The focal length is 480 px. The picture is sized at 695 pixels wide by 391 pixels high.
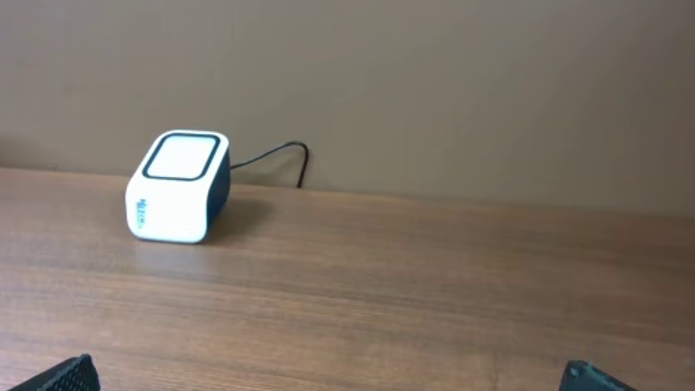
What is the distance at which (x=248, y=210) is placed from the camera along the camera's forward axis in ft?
1.862

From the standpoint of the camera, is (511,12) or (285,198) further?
(285,198)

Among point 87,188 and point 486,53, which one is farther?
point 87,188

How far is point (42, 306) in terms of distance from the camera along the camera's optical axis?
0.395m

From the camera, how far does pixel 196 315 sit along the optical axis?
39.2 centimetres

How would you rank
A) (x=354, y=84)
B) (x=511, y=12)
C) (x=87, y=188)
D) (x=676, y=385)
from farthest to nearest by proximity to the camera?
1. (x=87, y=188)
2. (x=354, y=84)
3. (x=511, y=12)
4. (x=676, y=385)

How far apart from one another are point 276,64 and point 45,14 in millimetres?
301

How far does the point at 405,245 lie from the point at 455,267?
0.196 feet

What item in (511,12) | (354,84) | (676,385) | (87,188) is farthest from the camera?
(87,188)

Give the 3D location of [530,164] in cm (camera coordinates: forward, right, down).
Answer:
(59.3, 22.2, -3.7)

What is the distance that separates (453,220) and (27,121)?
59.3 cm

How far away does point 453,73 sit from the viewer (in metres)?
0.559

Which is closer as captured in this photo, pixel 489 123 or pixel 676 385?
pixel 676 385

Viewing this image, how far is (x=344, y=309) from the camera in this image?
40.6cm

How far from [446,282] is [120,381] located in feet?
0.926

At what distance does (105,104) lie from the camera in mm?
625

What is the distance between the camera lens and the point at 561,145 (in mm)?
579

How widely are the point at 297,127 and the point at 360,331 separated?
308mm

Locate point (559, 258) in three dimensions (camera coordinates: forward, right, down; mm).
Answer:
(489, 214, 64)

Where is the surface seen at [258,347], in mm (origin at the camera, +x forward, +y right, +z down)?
(360, -68, 116)

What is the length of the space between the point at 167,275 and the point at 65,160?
0.349 m

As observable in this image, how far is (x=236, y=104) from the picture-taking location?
604mm

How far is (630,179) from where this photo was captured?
1.924 ft
